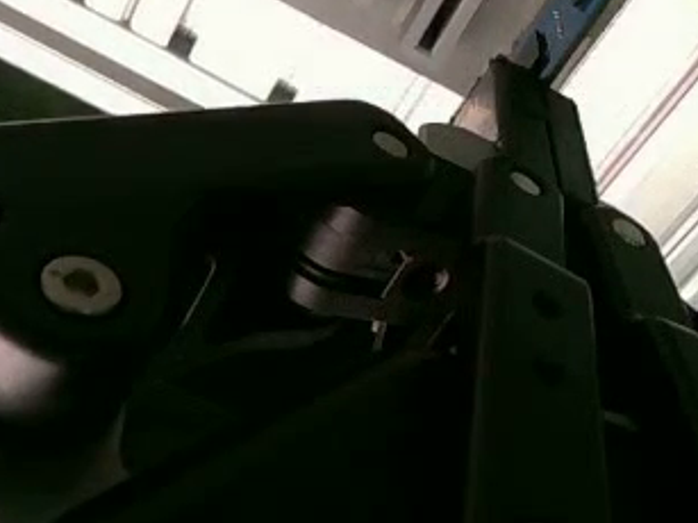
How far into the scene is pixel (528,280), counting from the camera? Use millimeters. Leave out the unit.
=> 96
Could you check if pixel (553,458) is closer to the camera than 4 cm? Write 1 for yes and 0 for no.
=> 0
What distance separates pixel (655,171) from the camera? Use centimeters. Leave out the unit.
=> 32.6
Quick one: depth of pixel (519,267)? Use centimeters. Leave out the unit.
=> 9.7
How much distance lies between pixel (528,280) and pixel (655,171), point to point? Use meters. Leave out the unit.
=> 0.252
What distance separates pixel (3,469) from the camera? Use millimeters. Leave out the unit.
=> 73
